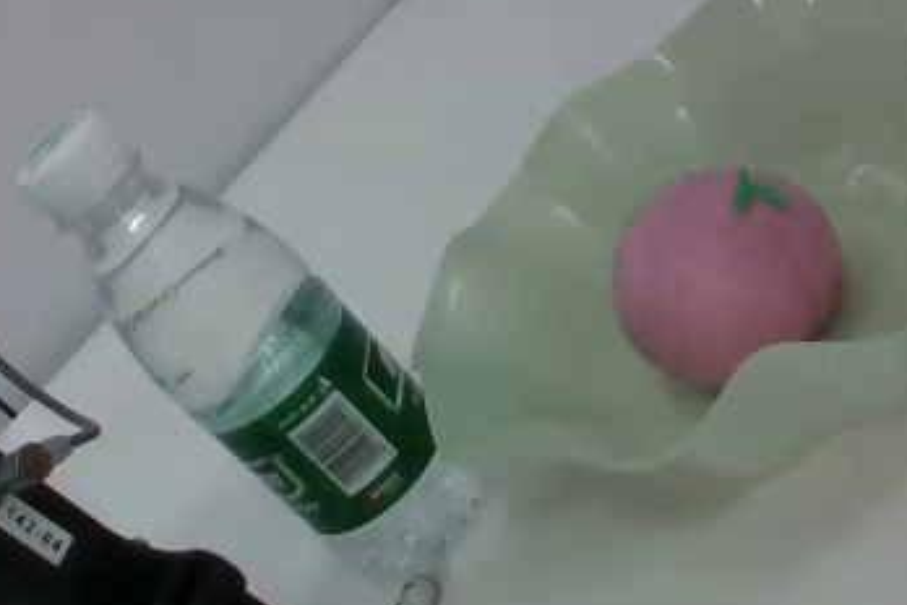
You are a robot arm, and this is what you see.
Q: What is the length of the bottle seen at (220,309) at its widest or tallest, whichever is longer?
A: 17.9 cm
Q: To pick up the bottle seen at (220,309), how wide is it across?
A: 5.7 cm
Q: please estimate depth for the bottle seen at (220,309)
A: 46.6 cm
